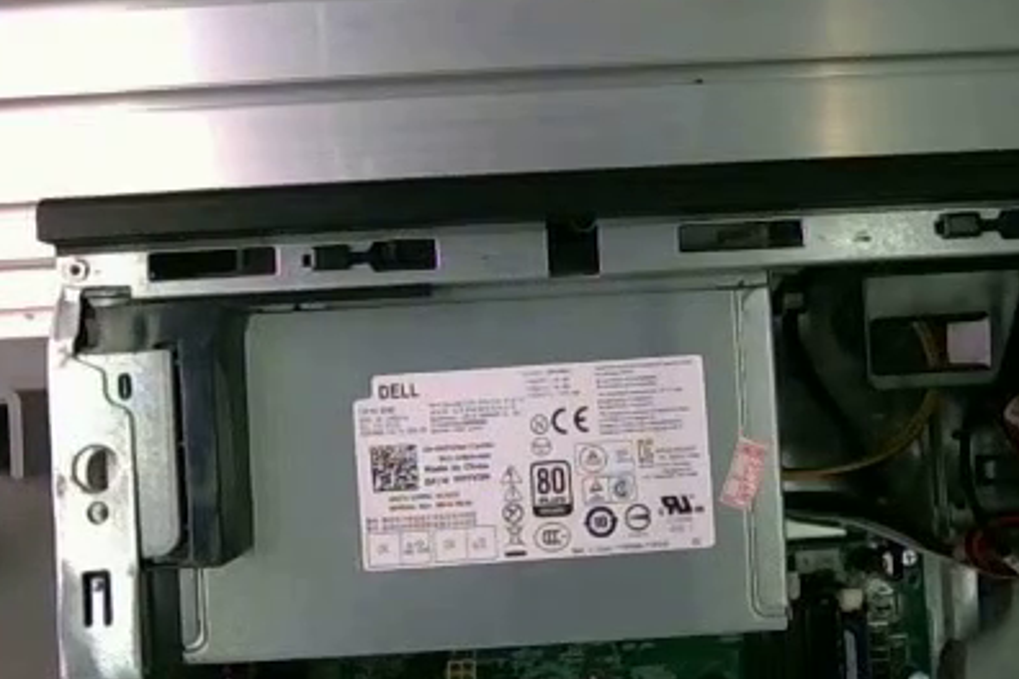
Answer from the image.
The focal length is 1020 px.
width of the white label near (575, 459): 41 mm
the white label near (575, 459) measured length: 76 mm
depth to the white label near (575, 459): 223 mm
